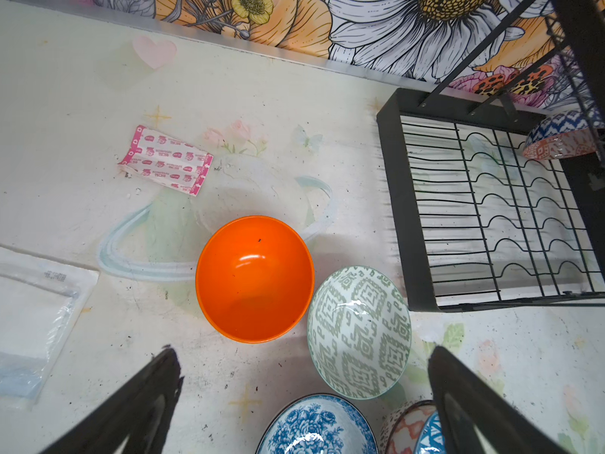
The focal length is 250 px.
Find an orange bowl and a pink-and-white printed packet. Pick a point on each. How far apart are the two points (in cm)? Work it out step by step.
Orange bowl: at (255, 268), depth ≈ 29.8 cm
Pink-and-white printed packet: at (164, 159), depth ≈ 30.5 cm
Gap in the image plane ≈ 16.3 cm
Depth gap = 30.5 − 29.8 = 0.7 cm
Distance = √(gap in the image plane² + depth gap²) = √(16.3² + 0.7²) = 16.3 cm
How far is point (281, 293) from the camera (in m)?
0.288
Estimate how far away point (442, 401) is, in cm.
8.9
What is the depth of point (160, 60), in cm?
33.8
